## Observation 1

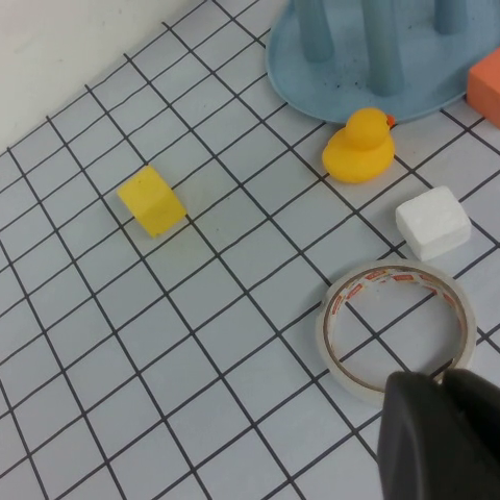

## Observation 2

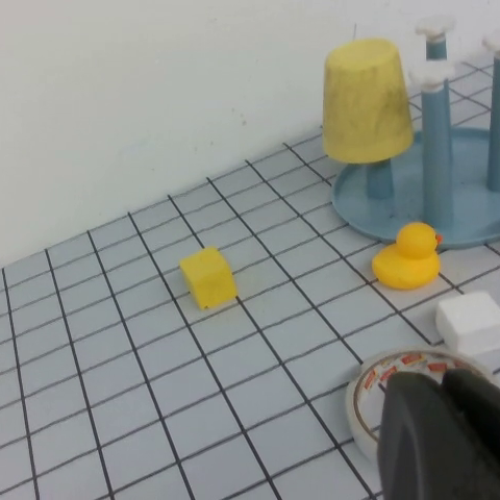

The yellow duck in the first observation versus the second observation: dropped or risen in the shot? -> risen
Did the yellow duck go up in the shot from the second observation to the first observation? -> yes
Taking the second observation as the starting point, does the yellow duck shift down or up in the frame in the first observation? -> up
